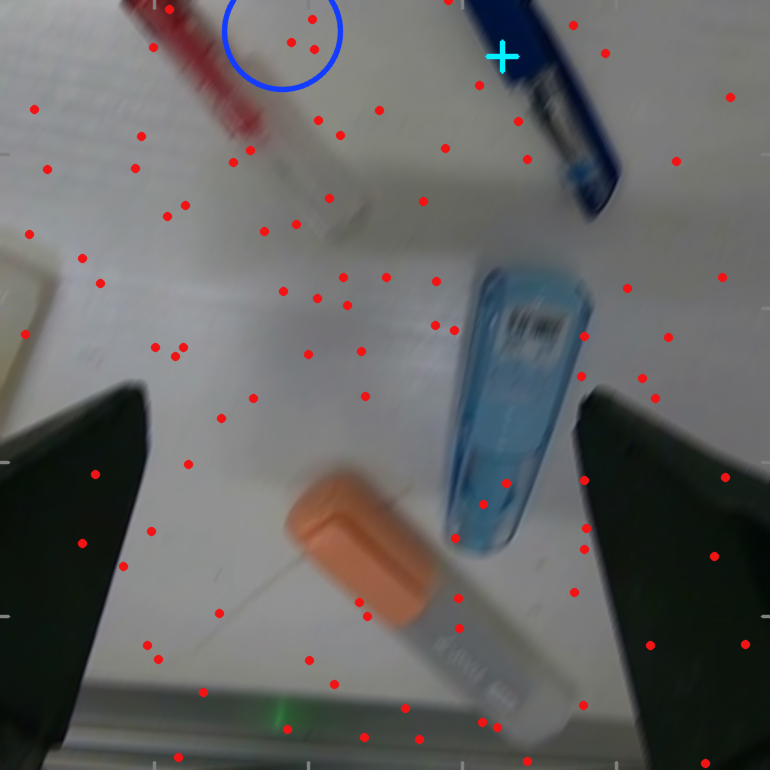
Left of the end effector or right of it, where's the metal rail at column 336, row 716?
left
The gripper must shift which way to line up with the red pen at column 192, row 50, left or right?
left
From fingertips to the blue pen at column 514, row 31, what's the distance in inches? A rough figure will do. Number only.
3
